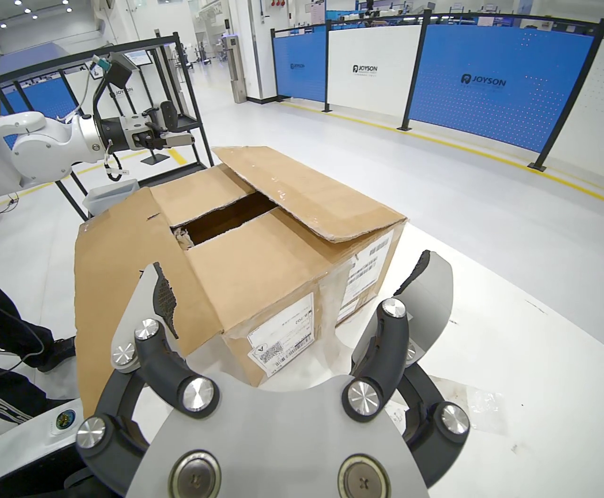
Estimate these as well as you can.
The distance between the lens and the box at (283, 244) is 24.7 cm.
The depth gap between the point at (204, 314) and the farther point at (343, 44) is 282.4 cm.
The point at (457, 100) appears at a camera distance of 224.5 cm.
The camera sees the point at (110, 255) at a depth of 26.3 cm.
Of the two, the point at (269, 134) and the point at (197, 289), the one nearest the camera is the point at (197, 289).
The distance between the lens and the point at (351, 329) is 33.0 cm.
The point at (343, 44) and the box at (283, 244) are 404.0 cm apart.
